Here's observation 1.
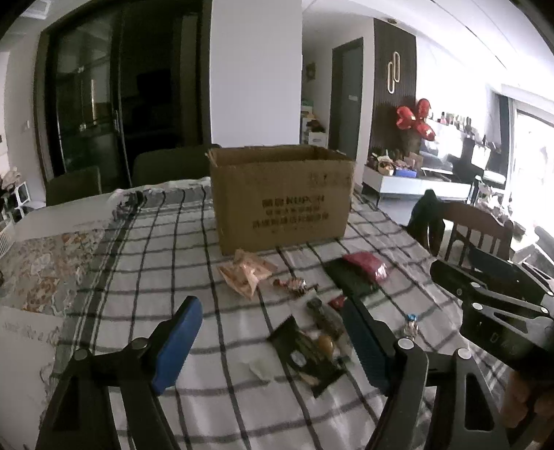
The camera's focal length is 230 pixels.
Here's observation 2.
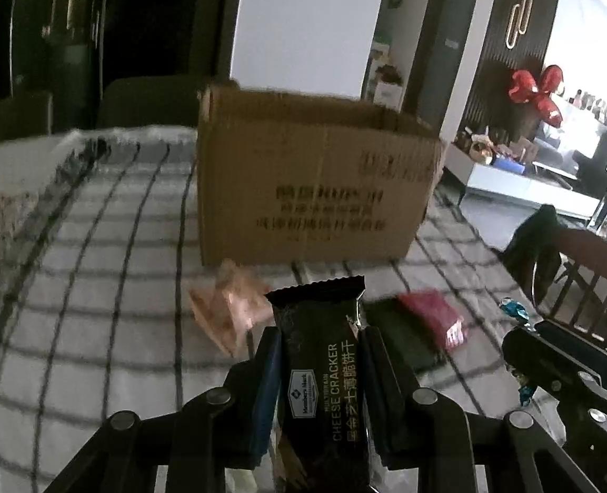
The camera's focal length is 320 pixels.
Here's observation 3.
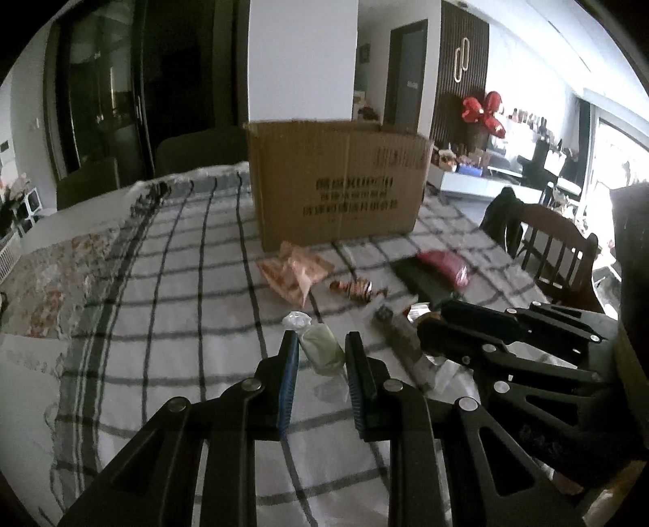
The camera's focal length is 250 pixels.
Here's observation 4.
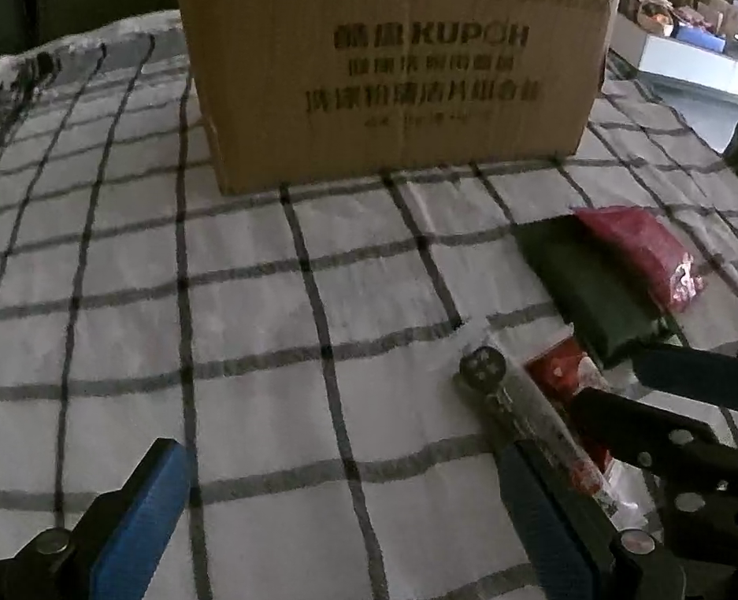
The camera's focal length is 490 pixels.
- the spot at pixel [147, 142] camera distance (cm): 30.5
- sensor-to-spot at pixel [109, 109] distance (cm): 34.6
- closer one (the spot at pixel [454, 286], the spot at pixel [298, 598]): spot at pixel [298, 598]
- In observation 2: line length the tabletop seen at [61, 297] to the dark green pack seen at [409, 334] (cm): 33.2
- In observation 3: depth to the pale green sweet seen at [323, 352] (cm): 11.7
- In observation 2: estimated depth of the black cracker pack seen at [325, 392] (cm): 10.2
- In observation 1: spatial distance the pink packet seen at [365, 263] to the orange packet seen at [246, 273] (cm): 17.5
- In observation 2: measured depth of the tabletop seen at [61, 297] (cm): 24.9
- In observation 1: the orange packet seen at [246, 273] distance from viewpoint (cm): 28.0
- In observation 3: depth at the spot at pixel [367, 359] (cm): 9.8
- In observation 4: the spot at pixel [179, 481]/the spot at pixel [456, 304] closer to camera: spot at pixel [179, 481]
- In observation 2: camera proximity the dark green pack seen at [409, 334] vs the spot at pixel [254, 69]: dark green pack seen at [409, 334]
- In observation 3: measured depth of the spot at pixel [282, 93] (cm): 107.5
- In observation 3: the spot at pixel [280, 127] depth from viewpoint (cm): 33.0
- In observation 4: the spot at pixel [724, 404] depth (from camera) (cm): 13.6
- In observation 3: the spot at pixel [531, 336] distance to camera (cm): 11.1
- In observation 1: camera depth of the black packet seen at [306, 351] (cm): 20.1
